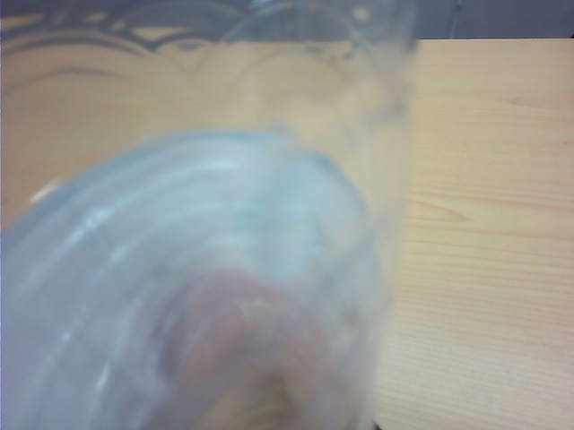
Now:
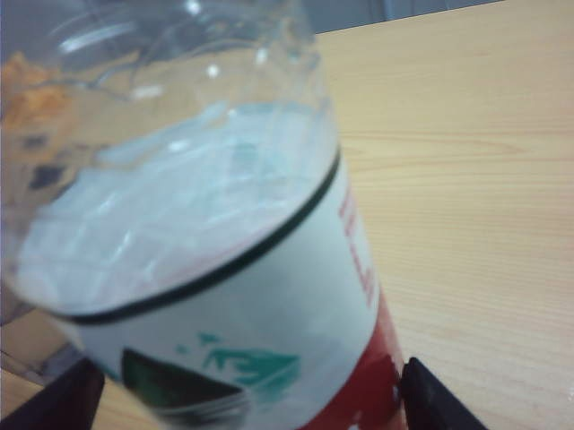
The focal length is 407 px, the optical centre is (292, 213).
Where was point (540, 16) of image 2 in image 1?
[462, 66]
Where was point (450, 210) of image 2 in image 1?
[408, 287]
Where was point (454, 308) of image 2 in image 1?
[428, 417]
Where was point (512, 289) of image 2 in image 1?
[481, 393]
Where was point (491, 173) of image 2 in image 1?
[442, 245]
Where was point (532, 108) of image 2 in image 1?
[468, 172]
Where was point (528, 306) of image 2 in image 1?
[499, 416]
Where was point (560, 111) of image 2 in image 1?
[495, 179]
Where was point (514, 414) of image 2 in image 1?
out of view
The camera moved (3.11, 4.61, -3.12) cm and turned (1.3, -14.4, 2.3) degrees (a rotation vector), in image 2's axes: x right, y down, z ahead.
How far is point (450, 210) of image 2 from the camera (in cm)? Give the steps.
In image 1: (408, 287)
Lens distortion: small
With the camera's turn undone = (408, 287) rotated by (-1.3, 14.4, -2.3) degrees = (534, 298)
Parallax in y = 298 - 210 = 88 px
Pixels from centre = 298 - 213 = 85 px
Depth = (focal length × move down - pixels from centre × move ahead) / parallax = (407 × 4.61 - 85 × (-3.12)) / 88 = (1876.27 - (-265.2)) / 88 = 2141.47 / 88 = 24.3 cm
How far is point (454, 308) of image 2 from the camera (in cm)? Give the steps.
In image 1: (428, 417)
Lens distortion: small
With the camera's turn undone = (428, 417) rotated by (-1.3, 14.4, -2.3) degrees = (568, 448)
Parallax in y = 448 - 308 = 140 px
Pixels from centre = 448 - 213 = 235 px
Depth = (focal length × move down - pixels from centre × move ahead) / parallax = (407 × 4.61 - 235 × (-3.12)) / 140 = (1876.27 - (-733.2)) / 140 = 2609.47 / 140 = 18.6 cm
